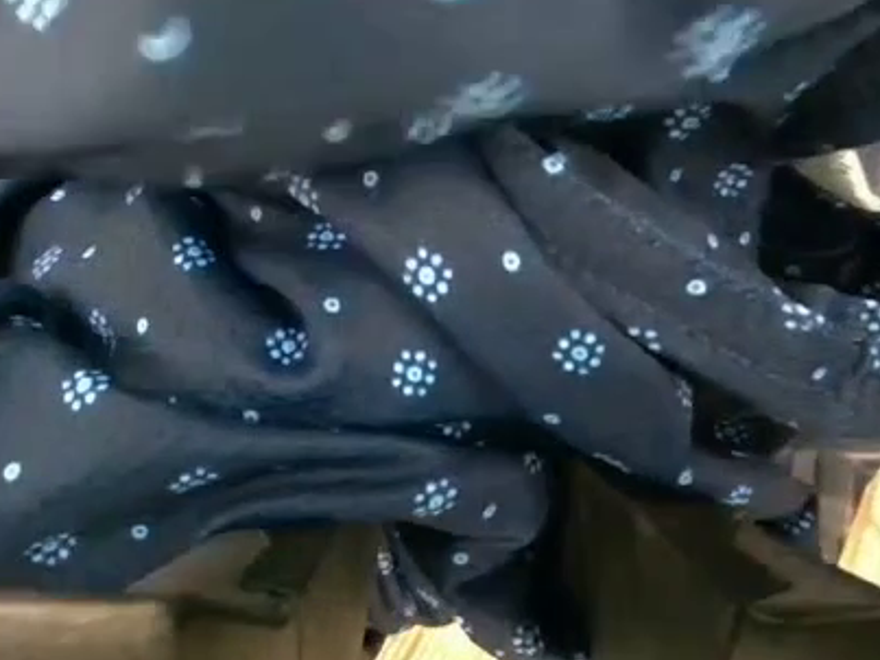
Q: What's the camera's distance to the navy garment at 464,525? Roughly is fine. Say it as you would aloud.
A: seventy-seven millimetres
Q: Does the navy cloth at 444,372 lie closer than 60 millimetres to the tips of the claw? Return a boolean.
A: true
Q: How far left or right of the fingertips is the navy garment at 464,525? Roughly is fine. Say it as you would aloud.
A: four millimetres left
